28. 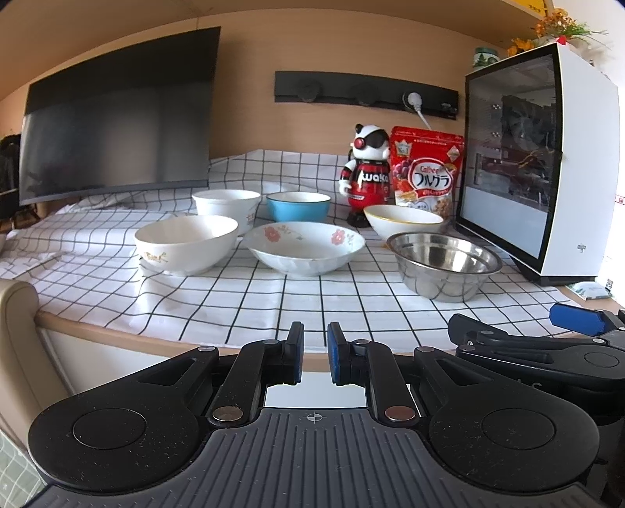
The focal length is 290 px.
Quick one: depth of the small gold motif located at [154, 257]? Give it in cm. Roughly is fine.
35 centimetres or so.
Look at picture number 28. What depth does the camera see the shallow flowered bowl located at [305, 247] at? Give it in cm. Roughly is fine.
52 centimetres, roughly.
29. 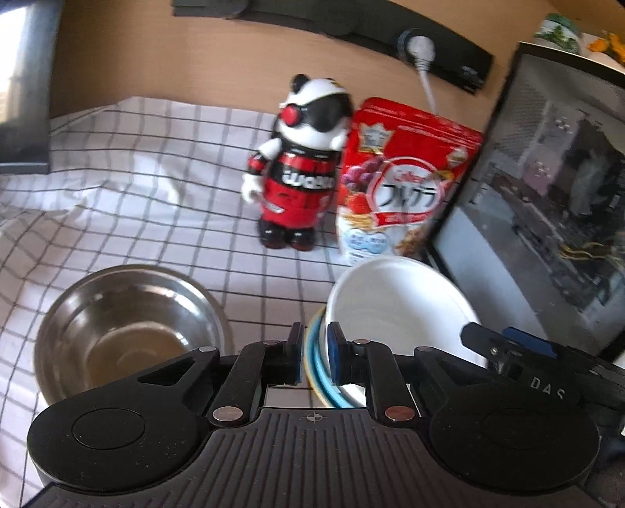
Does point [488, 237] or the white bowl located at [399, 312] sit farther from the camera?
Point [488, 237], by depth.
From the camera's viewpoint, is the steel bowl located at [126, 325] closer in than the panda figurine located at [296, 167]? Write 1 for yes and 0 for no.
1
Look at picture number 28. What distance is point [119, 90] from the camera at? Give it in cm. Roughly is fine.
The camera is 57 centimetres from point [119, 90].
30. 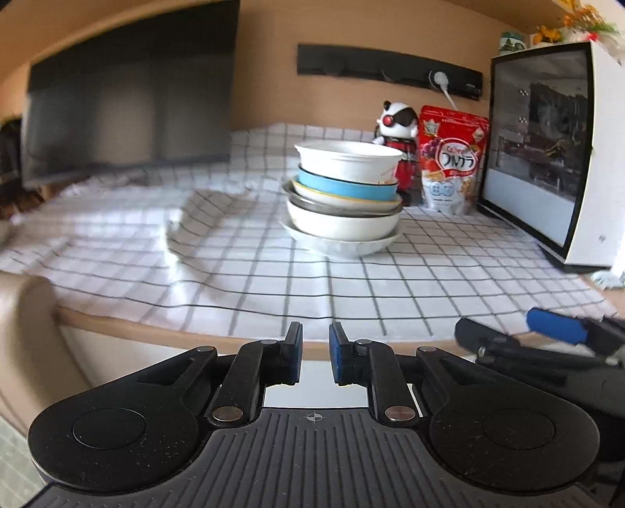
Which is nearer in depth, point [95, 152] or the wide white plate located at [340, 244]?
The wide white plate located at [340, 244], it seems.
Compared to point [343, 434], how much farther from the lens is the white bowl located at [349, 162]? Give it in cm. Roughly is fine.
28 centimetres.
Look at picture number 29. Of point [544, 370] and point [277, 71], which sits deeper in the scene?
Point [277, 71].
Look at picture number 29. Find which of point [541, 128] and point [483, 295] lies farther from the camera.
It would be point [483, 295].
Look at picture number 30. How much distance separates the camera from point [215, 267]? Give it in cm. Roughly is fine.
I'd estimate 37 centimetres.
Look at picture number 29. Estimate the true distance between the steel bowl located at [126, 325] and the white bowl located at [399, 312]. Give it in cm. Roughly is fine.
Best guess: 27 centimetres.
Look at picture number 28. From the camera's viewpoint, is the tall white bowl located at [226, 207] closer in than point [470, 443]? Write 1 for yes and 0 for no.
0
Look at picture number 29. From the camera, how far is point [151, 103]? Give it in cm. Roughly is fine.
Looks like 35 centimetres.
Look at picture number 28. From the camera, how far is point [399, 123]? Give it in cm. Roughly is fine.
Point [399, 123] sits about 70 centimetres away.
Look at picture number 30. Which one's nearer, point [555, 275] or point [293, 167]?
Closer: point [555, 275]
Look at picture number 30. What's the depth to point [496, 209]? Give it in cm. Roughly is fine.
Roughly 62 centimetres from the viewpoint.
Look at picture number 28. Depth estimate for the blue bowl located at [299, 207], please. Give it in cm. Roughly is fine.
About 57 centimetres from the camera.
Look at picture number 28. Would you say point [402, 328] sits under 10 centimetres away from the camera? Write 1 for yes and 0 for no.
0
